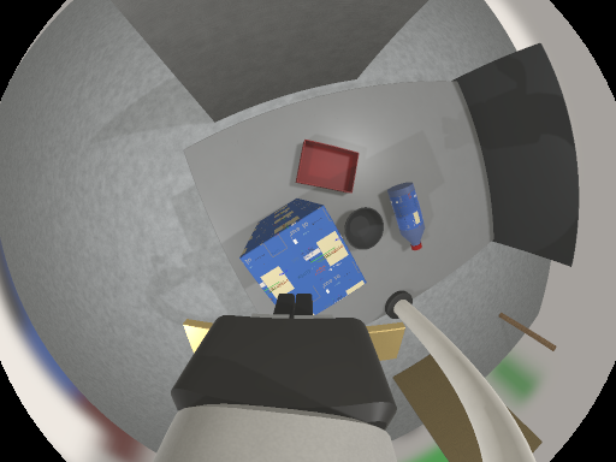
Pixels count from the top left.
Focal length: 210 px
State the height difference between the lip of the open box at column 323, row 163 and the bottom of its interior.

Approximately 29 millimeters.

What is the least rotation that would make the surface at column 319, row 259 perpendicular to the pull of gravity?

Approximately 0 degrees.

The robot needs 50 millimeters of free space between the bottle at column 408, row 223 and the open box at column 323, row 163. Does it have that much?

Yes.

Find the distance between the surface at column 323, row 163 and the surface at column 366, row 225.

Approximately 181 millimeters.

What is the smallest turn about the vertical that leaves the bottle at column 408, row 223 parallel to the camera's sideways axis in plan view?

Approximately 66 degrees.

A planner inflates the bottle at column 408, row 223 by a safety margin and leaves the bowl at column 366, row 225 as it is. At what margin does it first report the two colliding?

Approximately 41 millimeters.

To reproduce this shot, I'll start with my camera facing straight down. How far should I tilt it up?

Approximately 14 degrees.

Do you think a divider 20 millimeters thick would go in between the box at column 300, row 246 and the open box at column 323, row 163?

Yes.

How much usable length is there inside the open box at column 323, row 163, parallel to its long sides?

Approximately 119 millimeters.

